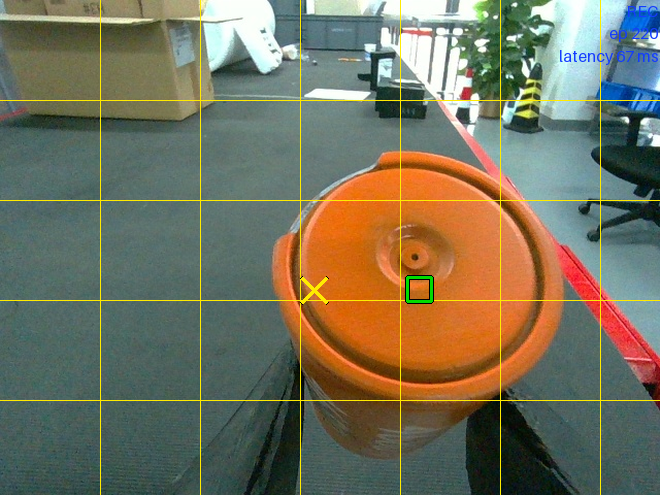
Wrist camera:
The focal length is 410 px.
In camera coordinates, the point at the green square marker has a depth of 2.5 inches.
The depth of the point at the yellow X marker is 2.5 inches.
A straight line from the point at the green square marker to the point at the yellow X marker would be 0.6 inches long.
